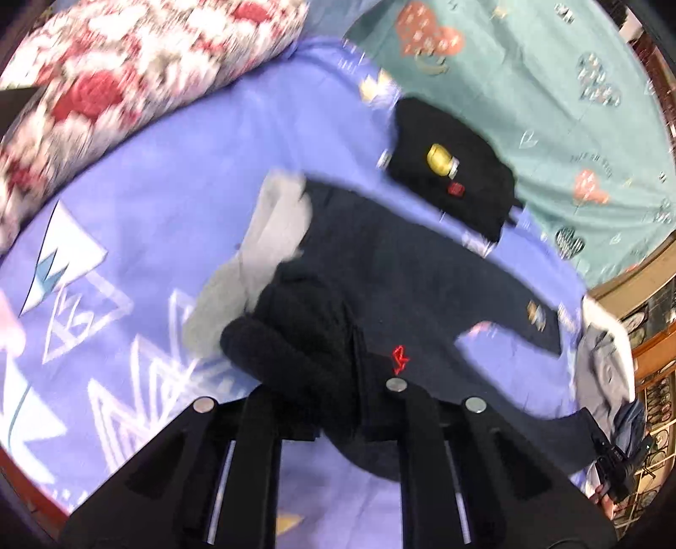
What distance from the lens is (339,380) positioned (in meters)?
0.092

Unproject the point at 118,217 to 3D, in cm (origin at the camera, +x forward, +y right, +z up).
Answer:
(17.4, -20.5, 4.8)

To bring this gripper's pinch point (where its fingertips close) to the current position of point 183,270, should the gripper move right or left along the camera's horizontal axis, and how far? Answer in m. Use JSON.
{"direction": "left", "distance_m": 0.129}

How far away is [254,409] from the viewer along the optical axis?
67mm

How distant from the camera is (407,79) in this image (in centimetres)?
45.4

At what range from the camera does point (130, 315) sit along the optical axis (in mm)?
151

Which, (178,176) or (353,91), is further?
(353,91)

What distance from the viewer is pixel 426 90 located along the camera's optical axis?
1.494 feet

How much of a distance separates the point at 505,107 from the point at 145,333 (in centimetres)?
70.7

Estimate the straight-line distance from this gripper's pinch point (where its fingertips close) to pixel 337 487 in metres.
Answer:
0.142

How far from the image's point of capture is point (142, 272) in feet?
0.559

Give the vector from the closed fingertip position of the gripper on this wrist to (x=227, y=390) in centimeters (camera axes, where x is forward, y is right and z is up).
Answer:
(3.2, -8.1, -5.5)

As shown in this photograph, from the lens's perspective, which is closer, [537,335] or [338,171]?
[338,171]

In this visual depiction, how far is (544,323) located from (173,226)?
25.31 inches

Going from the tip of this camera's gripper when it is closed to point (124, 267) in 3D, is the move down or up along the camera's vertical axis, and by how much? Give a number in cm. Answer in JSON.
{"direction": "up", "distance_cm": 3.6}

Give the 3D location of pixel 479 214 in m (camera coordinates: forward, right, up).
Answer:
(0.349, 0.217, 0.084)

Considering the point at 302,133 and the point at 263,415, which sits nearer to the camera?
the point at 263,415

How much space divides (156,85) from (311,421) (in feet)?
1.168

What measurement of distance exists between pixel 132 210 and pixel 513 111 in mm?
694

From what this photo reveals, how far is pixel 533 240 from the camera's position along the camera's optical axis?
495 millimetres

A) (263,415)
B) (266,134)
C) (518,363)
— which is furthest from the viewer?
(518,363)

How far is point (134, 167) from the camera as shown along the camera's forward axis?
195 mm

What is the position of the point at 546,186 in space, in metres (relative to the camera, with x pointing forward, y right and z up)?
(0.485, 0.540, 0.213)

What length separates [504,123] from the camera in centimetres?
43.3

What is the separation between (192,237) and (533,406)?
560mm

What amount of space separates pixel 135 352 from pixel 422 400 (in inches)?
7.51

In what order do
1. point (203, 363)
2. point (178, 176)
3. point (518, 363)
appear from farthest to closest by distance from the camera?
point (518, 363) → point (178, 176) → point (203, 363)
